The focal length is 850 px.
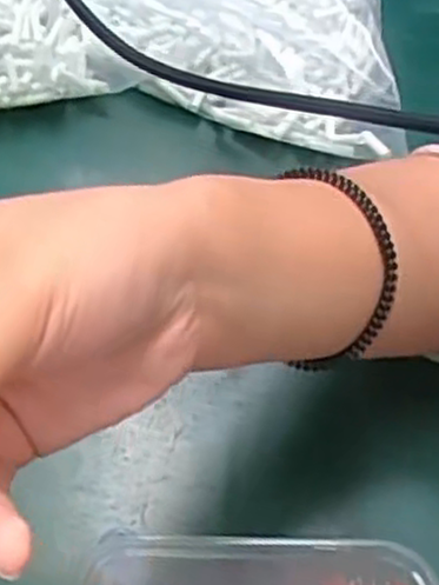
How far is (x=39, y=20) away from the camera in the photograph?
1.442ft

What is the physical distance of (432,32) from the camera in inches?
20.14

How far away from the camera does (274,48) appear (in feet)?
1.46

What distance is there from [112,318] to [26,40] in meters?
0.30

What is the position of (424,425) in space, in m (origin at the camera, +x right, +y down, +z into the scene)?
(0.085, 0.056, 0.371)

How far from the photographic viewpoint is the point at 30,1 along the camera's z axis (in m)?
0.44

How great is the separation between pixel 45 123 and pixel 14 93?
2.2cm

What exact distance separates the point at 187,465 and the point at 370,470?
77 millimetres

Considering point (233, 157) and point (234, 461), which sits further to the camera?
point (233, 157)

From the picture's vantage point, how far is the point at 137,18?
0.46m

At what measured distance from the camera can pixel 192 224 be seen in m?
0.20

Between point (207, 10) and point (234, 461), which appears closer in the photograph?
point (234, 461)

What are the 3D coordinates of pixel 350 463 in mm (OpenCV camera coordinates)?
(53, 70, 364)

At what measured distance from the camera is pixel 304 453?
35.9cm

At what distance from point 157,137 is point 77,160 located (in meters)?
0.04

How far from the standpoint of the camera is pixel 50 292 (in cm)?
16.8

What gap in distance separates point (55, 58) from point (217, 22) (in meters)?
0.09

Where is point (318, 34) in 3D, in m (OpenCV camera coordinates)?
(0.053, -0.140, 0.465)

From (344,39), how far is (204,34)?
7.8 cm

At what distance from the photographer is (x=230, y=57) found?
44.7cm
